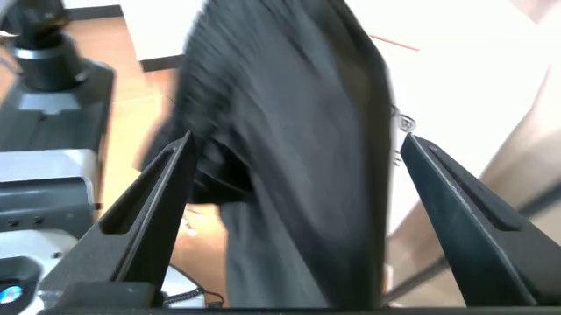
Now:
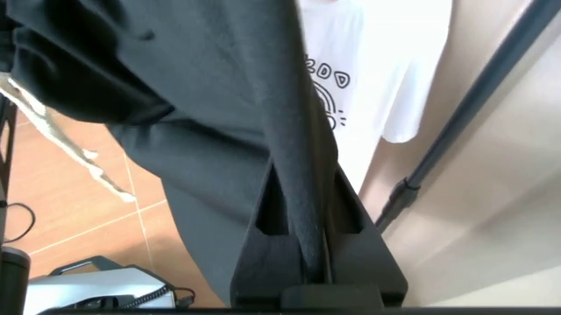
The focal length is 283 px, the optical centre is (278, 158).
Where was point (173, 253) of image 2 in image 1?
[202, 253]
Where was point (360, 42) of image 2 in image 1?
[435, 91]
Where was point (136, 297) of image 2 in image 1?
[170, 294]
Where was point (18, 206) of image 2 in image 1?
hidden
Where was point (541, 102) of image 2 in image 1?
out of view
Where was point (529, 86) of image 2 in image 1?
out of view
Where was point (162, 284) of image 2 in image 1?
[195, 287]
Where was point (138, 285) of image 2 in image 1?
[172, 283]
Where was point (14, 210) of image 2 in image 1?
hidden
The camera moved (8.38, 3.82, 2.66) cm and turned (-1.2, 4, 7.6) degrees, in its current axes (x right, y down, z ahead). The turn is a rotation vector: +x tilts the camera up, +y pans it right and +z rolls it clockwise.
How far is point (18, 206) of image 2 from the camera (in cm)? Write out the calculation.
Match in image 1: hidden, so can't triangulate
Estimated depth ≈ 124.7 cm
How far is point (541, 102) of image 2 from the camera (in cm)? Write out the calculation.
Match in image 1: out of view, so can't triangulate
Estimated depth ≈ 41.5 cm
